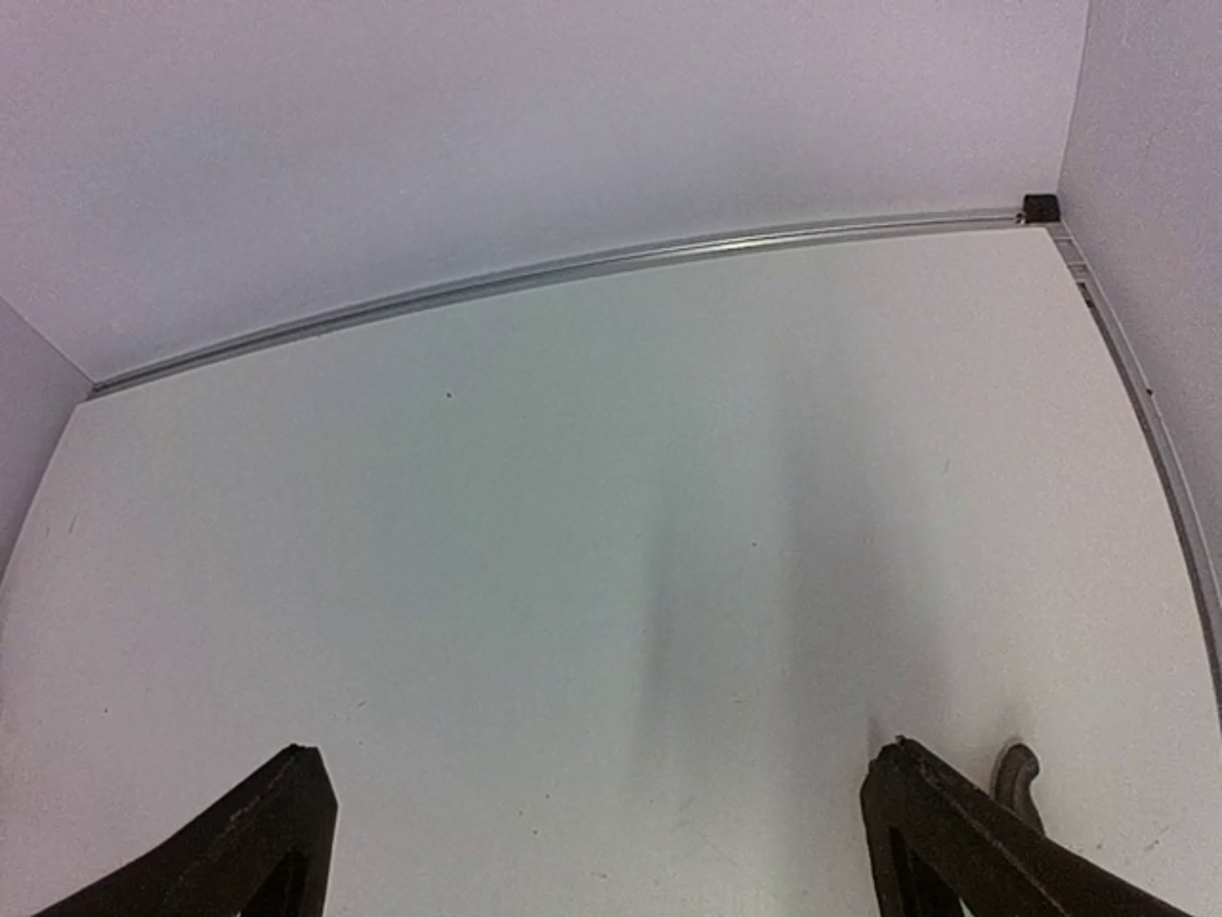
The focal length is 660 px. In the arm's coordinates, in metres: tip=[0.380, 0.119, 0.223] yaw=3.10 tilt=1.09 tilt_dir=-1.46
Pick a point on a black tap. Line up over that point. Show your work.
Black tap: pixel (1018, 780)
Spot straight below the gripper: (738, 830)
Error right in the picture ≈ 0.134 m
Error up in the picture ≈ 0.001 m
Picture right, in the arm's axes = (cos(yaw), sin(yaw)) = (cos(3.10), sin(3.10)) = (-0.999, 0.042)
Picture up, in the arm's axes = (-sin(yaw), cos(yaw)) = (-0.042, -0.999)
Move = error right * picture right + error up * picture up = 0.134 * (-0.999, 0.042) + 0.001 * (-0.042, -0.999) = (-0.134, 0.005) m
Goal = tip + move = (0.380, 0.119) + (-0.134, 0.005) = (0.246, 0.124) m
Distance to move = sqrt((-0.134)^2 + 0.005^2) = 0.134 m
Lined up before moving (within 0.02 m)? 0.134 >= 0.02, so no
